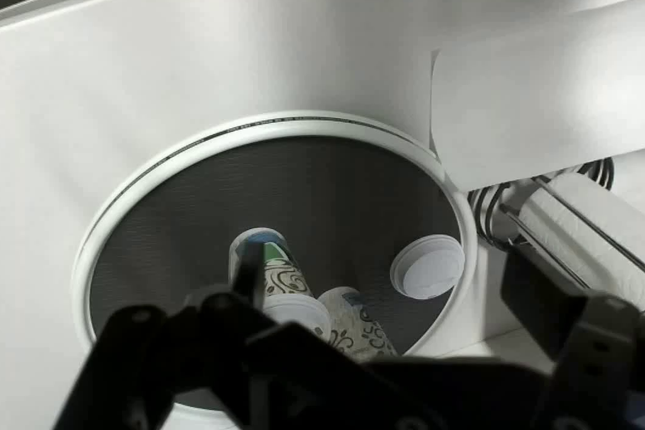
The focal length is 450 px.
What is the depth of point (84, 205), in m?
0.397
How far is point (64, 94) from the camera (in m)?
0.337
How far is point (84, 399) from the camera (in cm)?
8.2
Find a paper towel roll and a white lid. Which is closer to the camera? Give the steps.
Paper towel roll: pixel (556, 95), depth ≈ 42.0 cm
White lid: pixel (427, 266), depth ≈ 50.9 cm
Compare the depths: 42.0 < 50.9
Answer: paper towel roll
